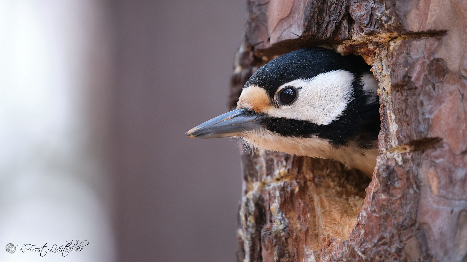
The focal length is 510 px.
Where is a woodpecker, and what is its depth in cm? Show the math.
Position in the image: (308, 109)
Edge pixels: (186, 134), (378, 107)
Size in pixels = √((378 - 186)² + (134 - 107)²) = 194 px
True size ≈ 6.4 cm
Distance = focal length · true size / size in pixels = 510 · 6.4 / 194 = 16.8 cm
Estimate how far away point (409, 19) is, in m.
0.14
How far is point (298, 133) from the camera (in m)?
0.17
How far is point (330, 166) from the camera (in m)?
0.20
